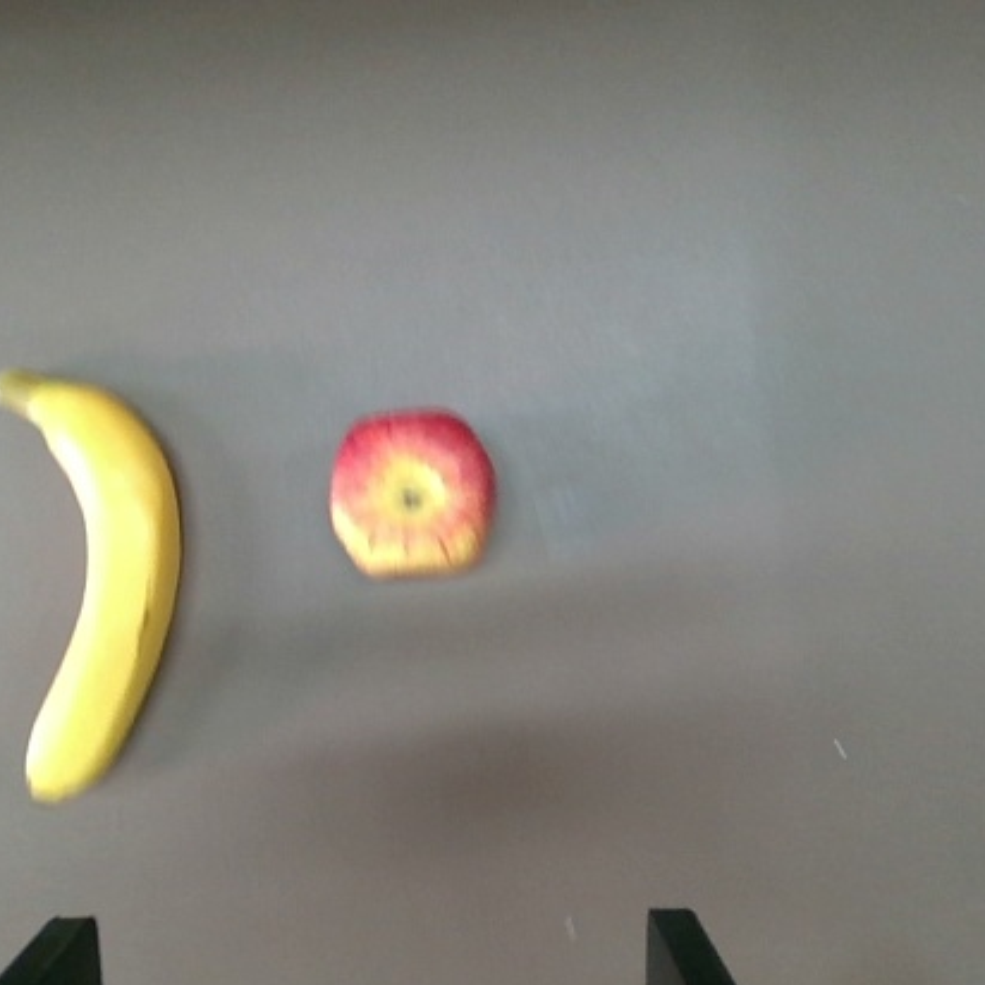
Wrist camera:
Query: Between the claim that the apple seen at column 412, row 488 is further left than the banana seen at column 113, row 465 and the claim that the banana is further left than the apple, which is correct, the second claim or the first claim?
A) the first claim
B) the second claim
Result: B
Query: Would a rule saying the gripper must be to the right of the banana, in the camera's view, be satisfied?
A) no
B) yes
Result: B
